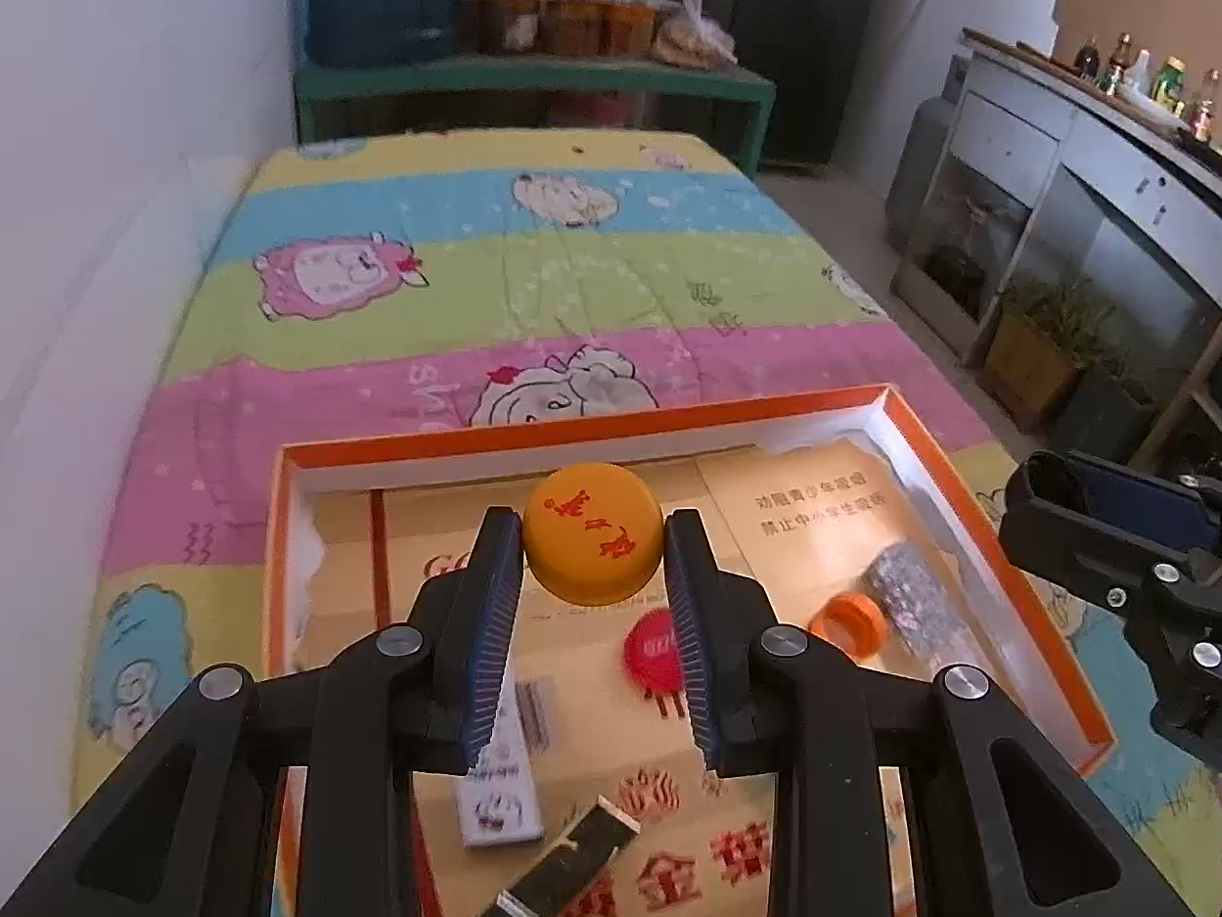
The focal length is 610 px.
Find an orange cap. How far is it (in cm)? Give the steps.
Pixel: (589, 522)
Endpoints: (592, 463), (592, 605)
Size in the image = 605 - 463 = 142 px
Real size ≈ 3.0 cm
Distance = focal length * real size / size in the image = 610 * 3.0 / 142 = 12.9 cm
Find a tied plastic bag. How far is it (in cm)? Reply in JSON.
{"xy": [687, 40], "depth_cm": 92.8}
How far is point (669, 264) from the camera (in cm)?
43.1
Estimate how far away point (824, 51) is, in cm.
185.7
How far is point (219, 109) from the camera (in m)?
0.414
